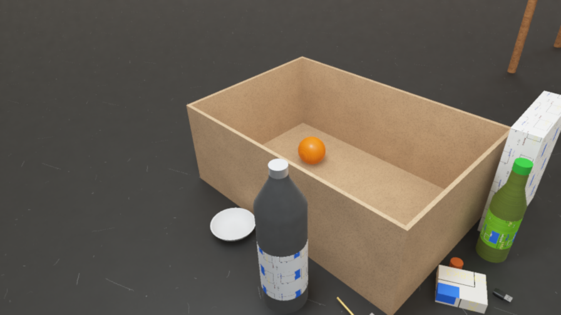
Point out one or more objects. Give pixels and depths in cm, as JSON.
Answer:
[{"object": "box", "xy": [461, 289], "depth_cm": 76.5}, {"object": "cap", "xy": [456, 263], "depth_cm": 81.8}, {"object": "bottle", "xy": [282, 240], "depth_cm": 65.6}, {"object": "bowl", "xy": [233, 224], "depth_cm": 95.9}]

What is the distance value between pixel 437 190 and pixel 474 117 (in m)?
0.219

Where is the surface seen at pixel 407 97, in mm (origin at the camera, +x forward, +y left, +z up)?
(997, -304, 144)

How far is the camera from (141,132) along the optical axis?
51.98 inches

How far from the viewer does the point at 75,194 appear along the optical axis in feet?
3.546

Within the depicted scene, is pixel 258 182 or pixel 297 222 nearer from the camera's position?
pixel 297 222

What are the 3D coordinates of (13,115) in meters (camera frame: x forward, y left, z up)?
(1.452, 0.934, 0.148)

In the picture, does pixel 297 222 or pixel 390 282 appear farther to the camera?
pixel 390 282

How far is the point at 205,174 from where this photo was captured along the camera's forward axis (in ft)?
3.558

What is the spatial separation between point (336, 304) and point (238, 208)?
321 mm

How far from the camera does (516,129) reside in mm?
761

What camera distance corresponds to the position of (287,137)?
4.130 ft

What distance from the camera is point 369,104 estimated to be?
109.1 centimetres

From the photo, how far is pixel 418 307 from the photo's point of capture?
2.522 ft

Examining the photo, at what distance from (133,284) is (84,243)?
18.7cm

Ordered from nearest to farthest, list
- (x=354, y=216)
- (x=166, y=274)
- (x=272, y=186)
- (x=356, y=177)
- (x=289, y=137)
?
(x=272, y=186) < (x=354, y=216) < (x=166, y=274) < (x=356, y=177) < (x=289, y=137)

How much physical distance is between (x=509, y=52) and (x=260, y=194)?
1.548 metres

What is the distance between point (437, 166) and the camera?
1.018 meters
